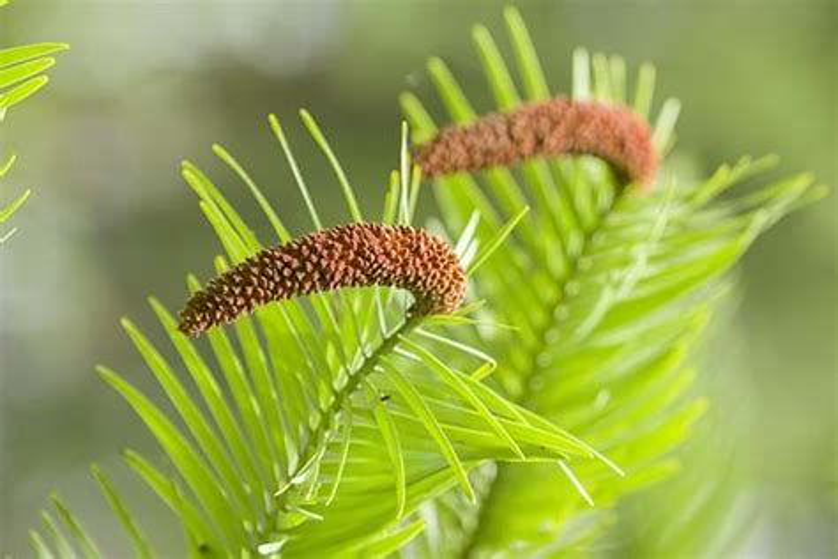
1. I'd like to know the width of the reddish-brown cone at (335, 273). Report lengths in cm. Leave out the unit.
1.1
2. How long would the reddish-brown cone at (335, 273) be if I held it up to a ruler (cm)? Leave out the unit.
5.0
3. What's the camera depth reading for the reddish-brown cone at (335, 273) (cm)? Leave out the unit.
41.7
